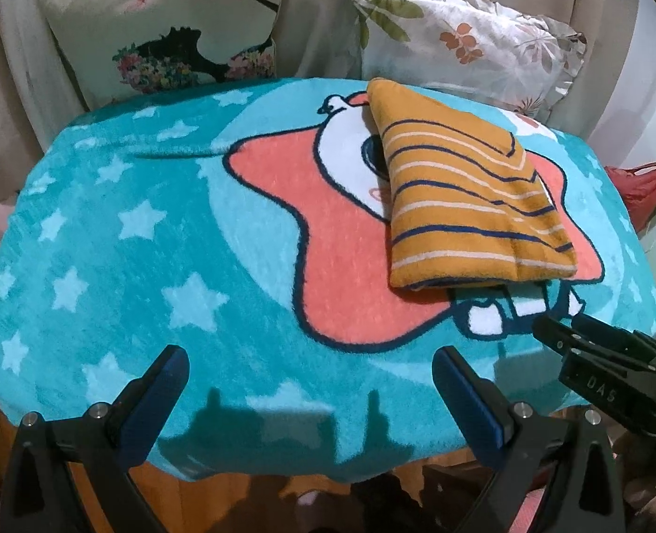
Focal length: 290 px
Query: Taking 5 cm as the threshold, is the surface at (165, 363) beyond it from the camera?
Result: yes
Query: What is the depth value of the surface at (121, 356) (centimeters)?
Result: about 18.3 cm
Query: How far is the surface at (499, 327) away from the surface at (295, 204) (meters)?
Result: about 0.219 m
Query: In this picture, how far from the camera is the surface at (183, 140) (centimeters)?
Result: about 29.8 cm
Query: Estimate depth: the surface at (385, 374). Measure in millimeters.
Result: about 196 mm
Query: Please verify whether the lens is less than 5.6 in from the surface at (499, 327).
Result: no
